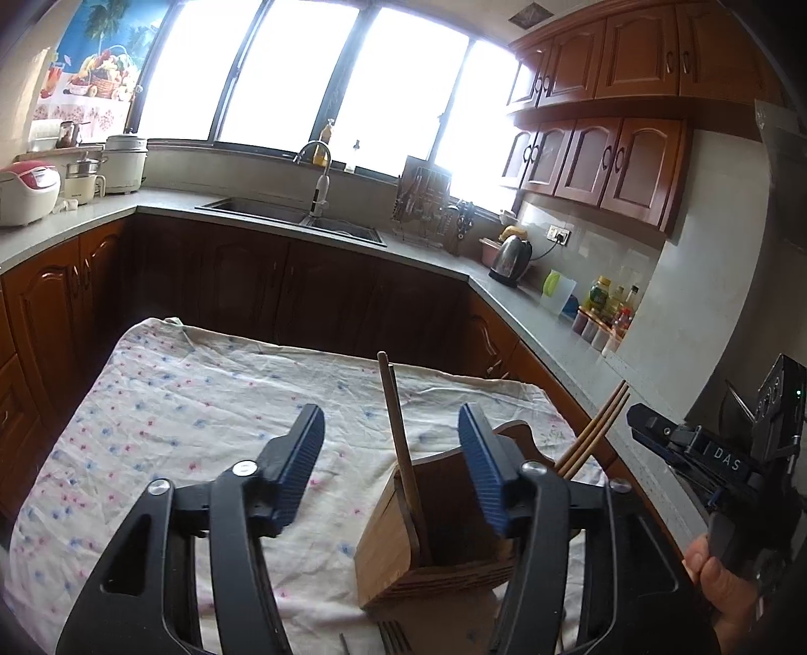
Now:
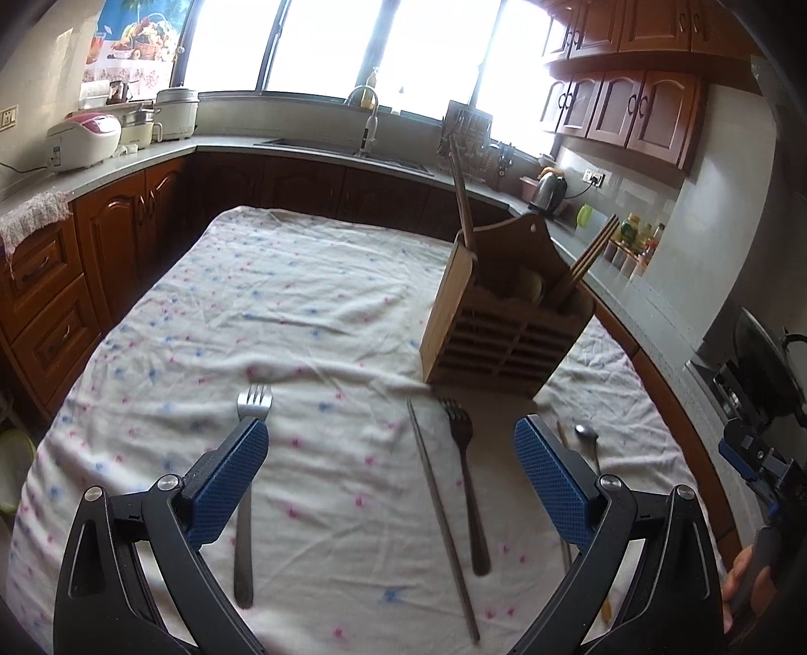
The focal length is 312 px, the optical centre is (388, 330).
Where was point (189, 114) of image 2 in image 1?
[136, 165]
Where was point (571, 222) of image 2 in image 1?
[536, 287]
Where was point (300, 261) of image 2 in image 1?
[210, 417]
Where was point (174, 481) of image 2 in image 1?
on the gripper
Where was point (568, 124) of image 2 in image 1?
[533, 179]
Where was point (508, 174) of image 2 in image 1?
[467, 236]
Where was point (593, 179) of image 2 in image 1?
[558, 237]
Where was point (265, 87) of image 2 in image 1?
[218, 137]
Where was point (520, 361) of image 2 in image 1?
[475, 584]
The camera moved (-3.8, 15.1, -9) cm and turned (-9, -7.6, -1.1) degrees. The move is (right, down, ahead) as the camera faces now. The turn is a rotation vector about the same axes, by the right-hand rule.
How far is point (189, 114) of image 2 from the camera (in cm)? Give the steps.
Match in image 1: (136, 165)
Lens distortion: too large to triangulate
Depth ~ 107.5 cm
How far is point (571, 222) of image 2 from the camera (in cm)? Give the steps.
Match in image 1: (536, 287)
Lens distortion: too large to triangulate
Depth ~ 145.7 cm
